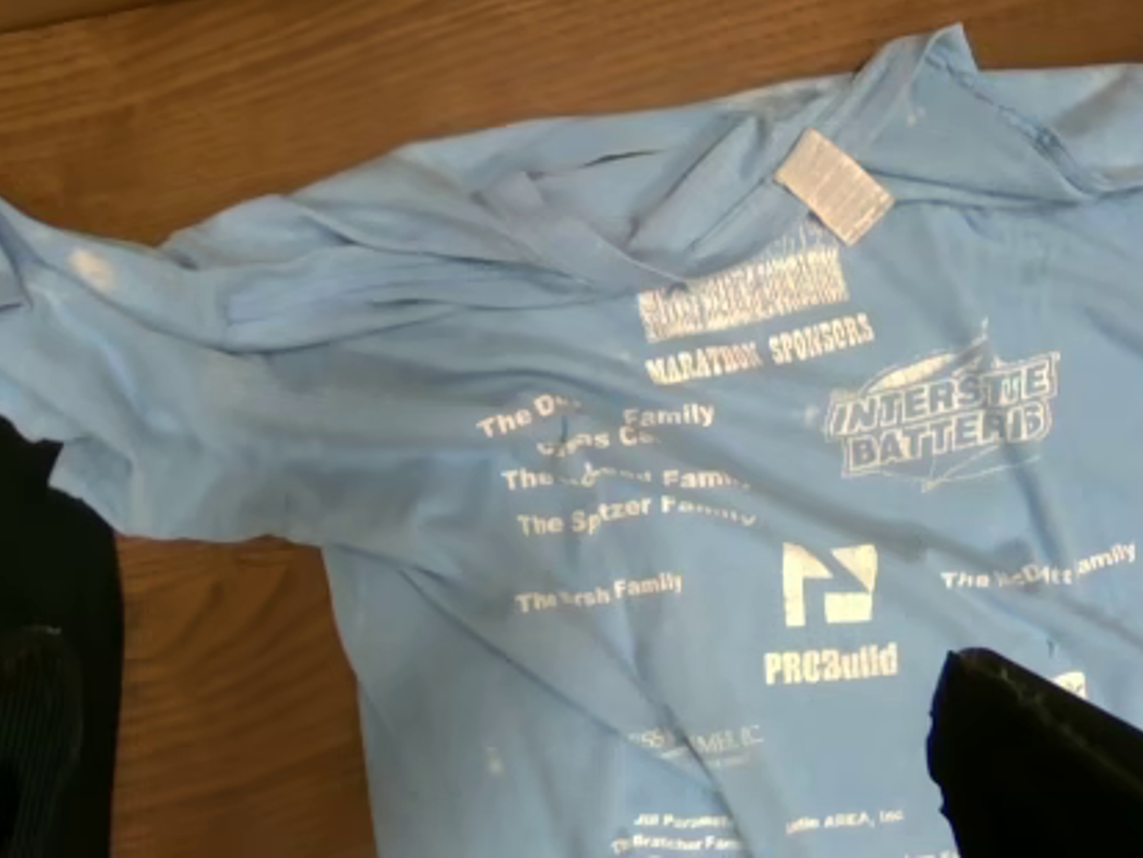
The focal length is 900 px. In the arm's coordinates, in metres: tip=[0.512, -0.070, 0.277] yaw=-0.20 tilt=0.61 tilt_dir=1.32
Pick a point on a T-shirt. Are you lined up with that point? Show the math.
T-shirt: at (707, 458)
Going straight down, the gripper lands at: (482, 545)
Error right in the picture ≈ 0.093 m
Error up in the picture ≈ 0.037 m
Picture right, in the arm's axes = (cos(yaw), sin(yaw)) = (cos(-0.20), sin(-0.20)) = (0.980, -0.199)
Picture up, in the arm's axes = (-sin(yaw), cos(yaw)) = (0.199, 0.980)
Move = error right * picture right + error up * picture up = 0.093 * (0.980, -0.199) + 0.037 * (0.199, 0.980) = (0.099, 0.018) m
Target = tip + move = (0.512, -0.070) + (0.099, 0.018) = (0.611, -0.052) m
Length of the move = sqrt(0.099^2 + 0.018^2) = 0.101 m
Lined up (within 0.02 m)? 0.101 >= 0.02, so no
